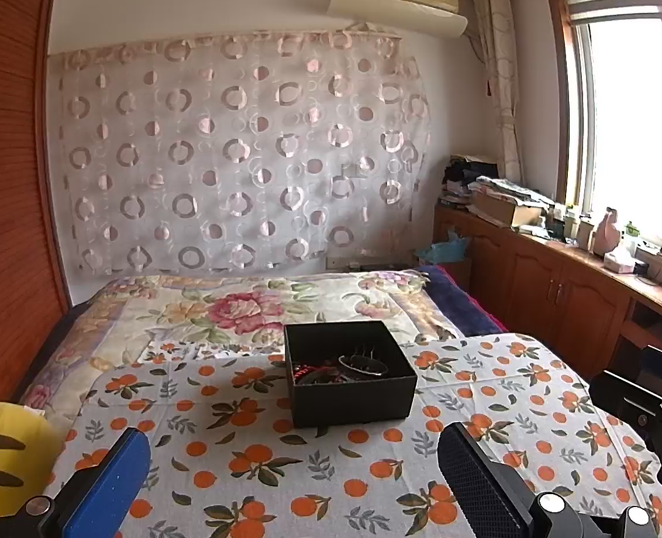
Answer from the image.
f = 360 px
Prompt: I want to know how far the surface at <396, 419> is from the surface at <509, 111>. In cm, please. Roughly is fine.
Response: roughly 223cm

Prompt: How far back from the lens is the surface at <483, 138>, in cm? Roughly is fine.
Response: roughly 226cm

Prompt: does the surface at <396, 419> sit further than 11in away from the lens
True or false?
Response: true

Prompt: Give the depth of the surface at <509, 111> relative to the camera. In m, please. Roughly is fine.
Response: roughly 1.92m

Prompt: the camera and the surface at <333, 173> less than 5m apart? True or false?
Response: true

